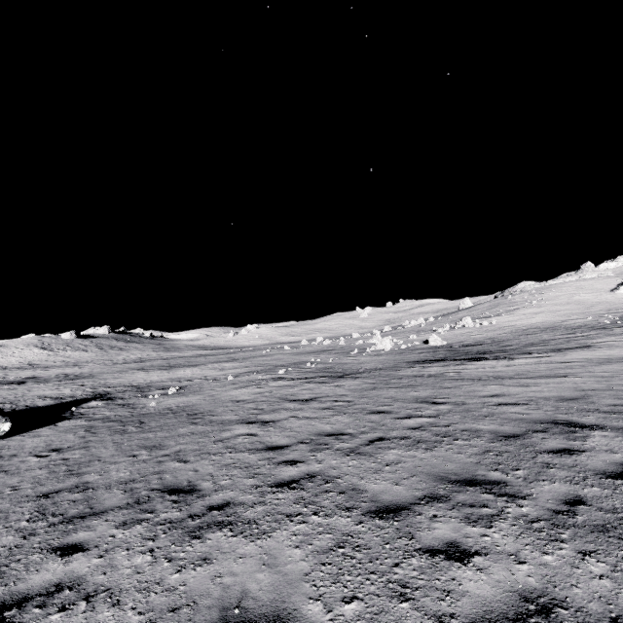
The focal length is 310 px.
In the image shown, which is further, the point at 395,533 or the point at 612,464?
the point at 612,464

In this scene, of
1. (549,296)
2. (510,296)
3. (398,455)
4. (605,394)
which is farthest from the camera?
(510,296)

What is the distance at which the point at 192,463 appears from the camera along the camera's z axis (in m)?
8.04

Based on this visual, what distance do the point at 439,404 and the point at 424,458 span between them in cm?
448

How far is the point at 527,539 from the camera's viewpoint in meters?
4.04

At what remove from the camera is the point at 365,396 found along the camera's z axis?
1323 cm

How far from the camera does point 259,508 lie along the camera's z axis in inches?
217

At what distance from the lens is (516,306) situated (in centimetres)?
5588

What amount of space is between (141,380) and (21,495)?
2416 cm

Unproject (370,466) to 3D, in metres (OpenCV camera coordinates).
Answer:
(1.25, 3.30, 6.61)

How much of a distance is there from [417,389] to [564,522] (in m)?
9.20

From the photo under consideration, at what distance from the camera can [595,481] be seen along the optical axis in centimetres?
514

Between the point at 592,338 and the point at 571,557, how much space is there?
92.1 feet

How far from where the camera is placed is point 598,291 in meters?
55.9

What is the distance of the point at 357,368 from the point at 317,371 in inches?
117

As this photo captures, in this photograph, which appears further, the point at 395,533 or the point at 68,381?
the point at 68,381

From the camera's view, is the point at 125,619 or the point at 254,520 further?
the point at 254,520

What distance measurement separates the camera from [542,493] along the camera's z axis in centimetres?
499

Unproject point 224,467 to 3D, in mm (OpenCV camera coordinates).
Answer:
(-2103, 3772, 7520)

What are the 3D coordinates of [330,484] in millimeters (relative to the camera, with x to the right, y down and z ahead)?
(370, 3367, 6070)

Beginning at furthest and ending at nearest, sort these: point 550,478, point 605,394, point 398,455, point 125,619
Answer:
point 605,394 → point 398,455 → point 550,478 → point 125,619

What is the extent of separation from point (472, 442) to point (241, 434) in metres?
6.66

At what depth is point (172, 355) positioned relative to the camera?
59031 millimetres
